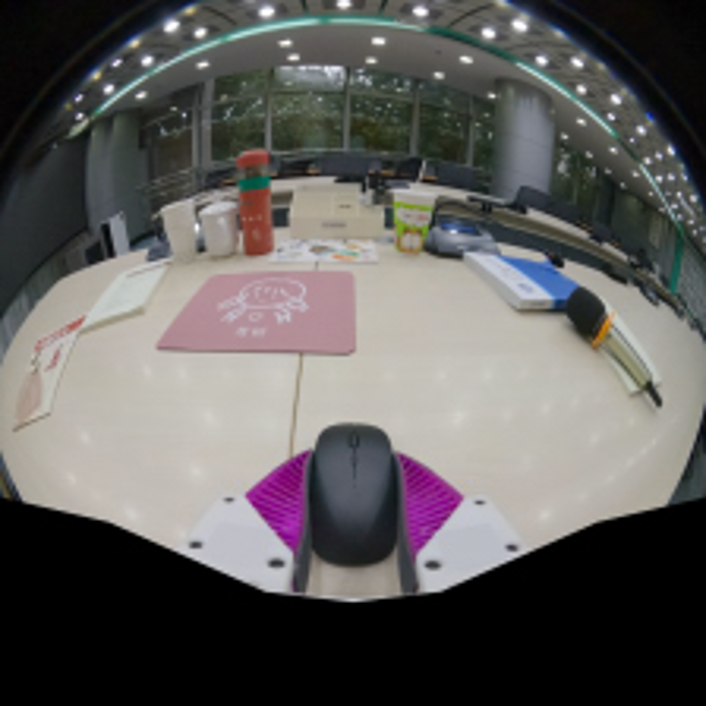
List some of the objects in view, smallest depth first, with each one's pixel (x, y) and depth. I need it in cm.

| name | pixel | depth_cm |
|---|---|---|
| pink mouse pad | [291, 310] | 35.9 |
| red bottle | [253, 181] | 42.1 |
| blue and white box | [521, 282] | 42.7 |
| white cup | [178, 219] | 43.5 |
| white cup | [219, 222] | 45.5 |
| colorful sticker sheet | [291, 250] | 53.9 |
| grey electronic device | [452, 237] | 55.1 |

